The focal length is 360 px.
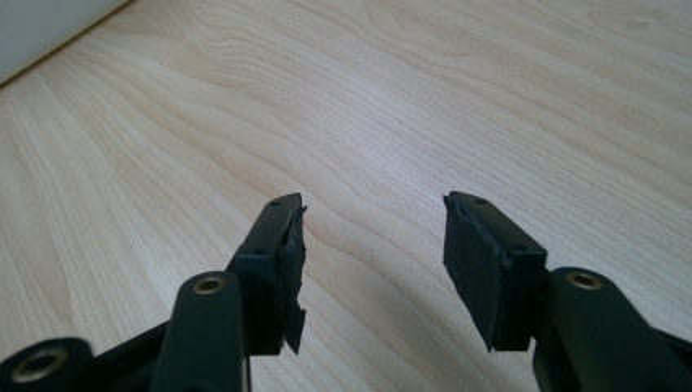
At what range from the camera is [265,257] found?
70 mm

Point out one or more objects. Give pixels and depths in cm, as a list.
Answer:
- bin (41, 25): 25.0 cm

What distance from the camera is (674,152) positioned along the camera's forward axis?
0.486 ft

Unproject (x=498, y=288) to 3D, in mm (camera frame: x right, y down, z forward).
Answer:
(31, 19, 71)

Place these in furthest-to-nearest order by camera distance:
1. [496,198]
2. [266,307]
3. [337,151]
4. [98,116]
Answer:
[98,116], [337,151], [496,198], [266,307]

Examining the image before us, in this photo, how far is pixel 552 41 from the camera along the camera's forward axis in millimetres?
186

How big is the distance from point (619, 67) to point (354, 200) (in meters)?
0.145

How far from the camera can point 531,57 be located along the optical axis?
0.184 meters

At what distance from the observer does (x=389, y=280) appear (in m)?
0.145

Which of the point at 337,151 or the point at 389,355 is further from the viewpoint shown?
the point at 337,151

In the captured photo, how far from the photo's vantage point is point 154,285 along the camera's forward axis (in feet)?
0.534

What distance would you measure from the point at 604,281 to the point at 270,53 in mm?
212

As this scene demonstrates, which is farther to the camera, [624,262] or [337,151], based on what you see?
[337,151]

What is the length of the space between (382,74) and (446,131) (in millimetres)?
52

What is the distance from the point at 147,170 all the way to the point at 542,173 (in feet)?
0.656

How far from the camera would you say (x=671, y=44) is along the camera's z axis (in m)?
0.172

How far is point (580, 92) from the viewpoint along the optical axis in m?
0.169

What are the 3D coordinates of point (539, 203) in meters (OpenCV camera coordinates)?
(0.081, 0.003, 0.148)
